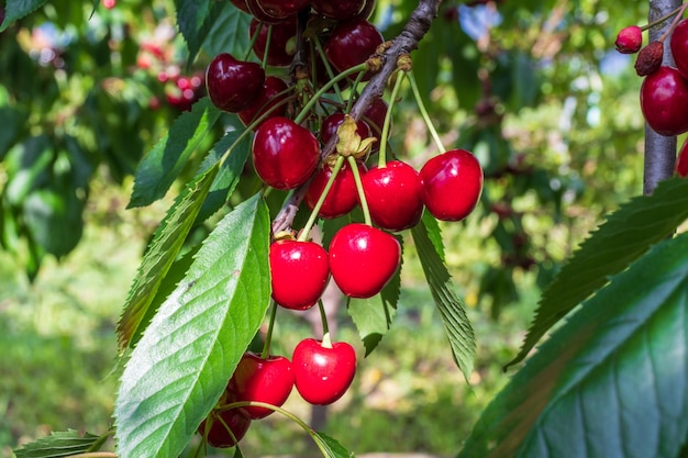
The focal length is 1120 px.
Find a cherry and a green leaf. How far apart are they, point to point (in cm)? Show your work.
Cherry: pixel (363, 259), depth ≈ 36.1 cm
Green leaf: pixel (161, 257), depth ≈ 35.5 cm
Offset across the image ≈ 6.4 cm
Depth offset = 36.1 − 35.5 = 0.6 cm
Total distance = √(offset across the image² + depth offset²) = √(6.4² + 0.6²) = 6.4 cm
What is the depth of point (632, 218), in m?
0.304
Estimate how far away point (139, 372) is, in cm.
34.1
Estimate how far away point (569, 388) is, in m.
0.258
